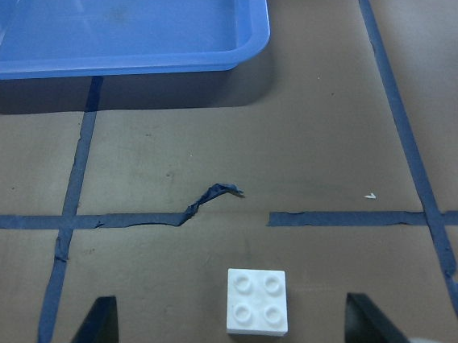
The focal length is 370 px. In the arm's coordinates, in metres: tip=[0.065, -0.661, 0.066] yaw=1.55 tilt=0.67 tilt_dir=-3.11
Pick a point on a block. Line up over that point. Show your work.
Block: at (256, 291)
Where the gripper would land: (229, 325)
Offset right in the image ≈ 0.016 m
Offset up in the image ≈ 0.016 m
Image right, in the arm's axes = (cos(yaw), sin(yaw)) = (cos(1.55), sin(1.55)) = (0.021, 1.000)
Image up, in the arm's axes = (-sin(yaw), cos(yaw)) = (-1.000, 0.021)
Move = offset right × image right + offset up × image up = 0.016 × (0.021, 1.000) + 0.016 × (-1.000, 0.021) = (-0.016, 0.016) m
New position = tip + move = (0.065, -0.661) + (-0.016, 0.016) = (0.049, -0.645) m
Length of the move = √((-0.016)² + 0.016²) = 0.023 m
Lined up to begin with (within 0.02 m)? 0.023 ≥ 0.02, so no
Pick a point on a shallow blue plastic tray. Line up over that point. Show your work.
Shallow blue plastic tray: at (25, 26)
Where the gripper would land: (229, 325)
Offset right in the image ≈ -0.182 m
Offset up in the image ≈ 0.273 m
Image right, in the arm's axes = (cos(yaw), sin(yaw)) = (cos(1.55), sin(1.55)) = (0.021, 1.000)
Image up, in the arm's axes = (-sin(yaw), cos(yaw)) = (-1.000, 0.021)
Move = offset right × image right + offset up × image up = -0.182 × (0.021, 1.000) + 0.273 × (-1.000, 0.021) = (-0.277, -0.176) m
New position = tip + move = (0.065, -0.661) + (-0.277, -0.176) = (-0.212, -0.837) m
Length of the move = √((-0.277)² + (-0.176)²) = 0.328 m
Lined up to begin with (within 0.02 m)? 0.328 ≥ 0.02, so no
